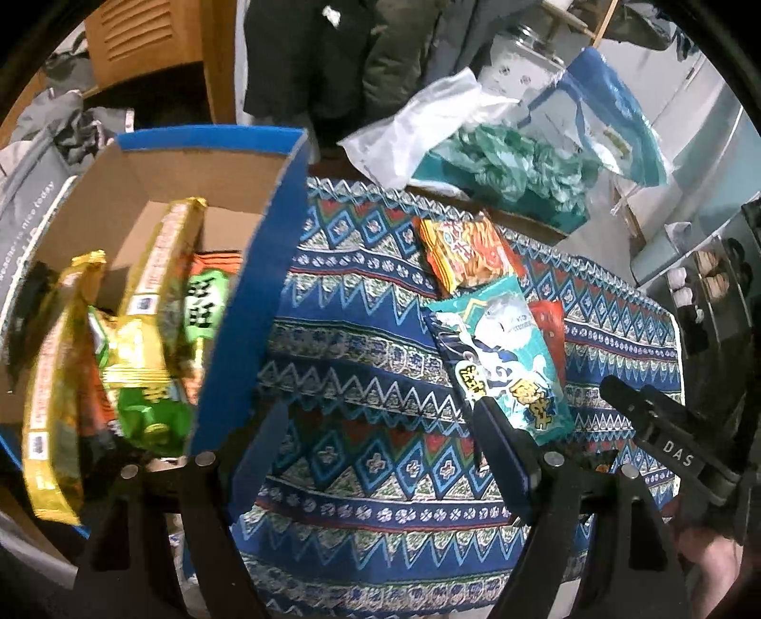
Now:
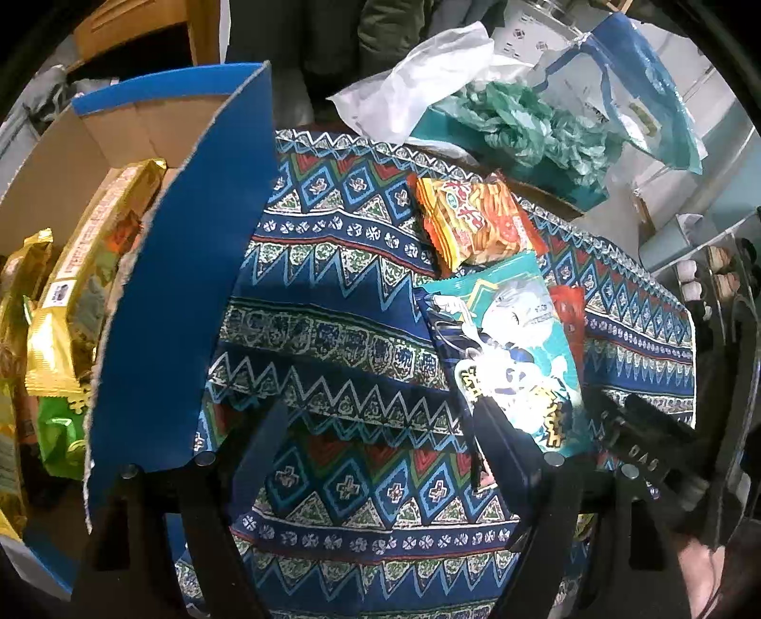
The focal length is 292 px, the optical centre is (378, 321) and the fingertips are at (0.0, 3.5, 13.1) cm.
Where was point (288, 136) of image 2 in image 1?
[313, 184]
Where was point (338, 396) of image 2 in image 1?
[367, 390]
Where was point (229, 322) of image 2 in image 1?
[275, 336]
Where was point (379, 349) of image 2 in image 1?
[397, 354]
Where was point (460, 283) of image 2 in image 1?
[457, 302]
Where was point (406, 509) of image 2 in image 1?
[422, 484]
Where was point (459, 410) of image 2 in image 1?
[461, 402]
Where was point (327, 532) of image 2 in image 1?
[359, 503]
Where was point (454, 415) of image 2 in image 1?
[457, 406]
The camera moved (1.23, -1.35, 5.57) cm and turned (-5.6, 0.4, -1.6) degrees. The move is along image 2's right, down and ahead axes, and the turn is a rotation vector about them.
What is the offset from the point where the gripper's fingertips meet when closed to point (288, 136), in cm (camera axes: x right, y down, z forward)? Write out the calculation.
Same point in image 1: (313, 184)
Lens distortion: too large to triangulate
Depth: about 21.0 cm
Right of the camera: about -7.9 cm
Down from the camera: about -16.1 cm
Offset = (right, down, depth) - fingertips = (-7.9, -16.1, 21.0) - (0.0, 3.5, 13.1) = (-7.9, -19.6, 7.9) cm
Would the fingertips close on that exact spot? no
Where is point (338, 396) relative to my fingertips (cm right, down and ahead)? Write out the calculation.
Same point in image 1: (367, 390)
Lens distortion: small
Corrected for the turn = (367, 390) rotated by (5.6, -0.4, 1.6) degrees = (364, 360)
Disparity in y = 360 - 396 = -36 px
Pixels from centre = 360 - 321 = 39 px
Depth = (focal length * move down - pixels from centre * move ahead) / disparity = (292 * (-1.35) - 39 * 5.57) / (-36) = (-394.2 - 217.23) / (-36) = -611.43 / (-36) = 17.0 cm
Right of the camera: about -2.4 cm
Down from the camera: about 4.5 cm
Offset = (right, down, depth) - fingertips = (-2.4, 4.5, 17.0) - (0.0, 3.5, 13.1) = (-2.4, 1.0, 3.9) cm
Would the fingertips close on that exact spot? no
